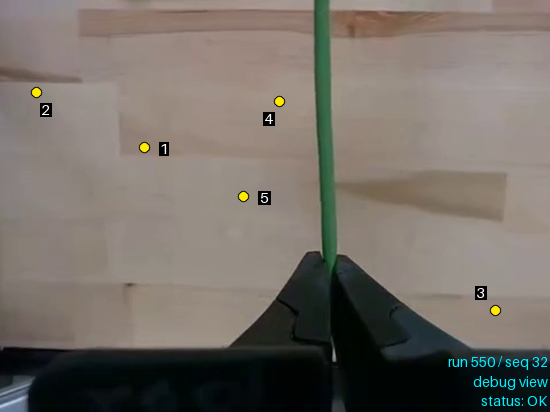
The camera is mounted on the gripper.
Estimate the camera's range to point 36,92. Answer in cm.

23.9

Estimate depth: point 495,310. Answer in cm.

23.9

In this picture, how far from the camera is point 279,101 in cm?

22.8

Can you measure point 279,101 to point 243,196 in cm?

6.3

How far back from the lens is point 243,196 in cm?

24.0

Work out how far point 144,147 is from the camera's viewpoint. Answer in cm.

24.0

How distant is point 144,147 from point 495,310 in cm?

25.4

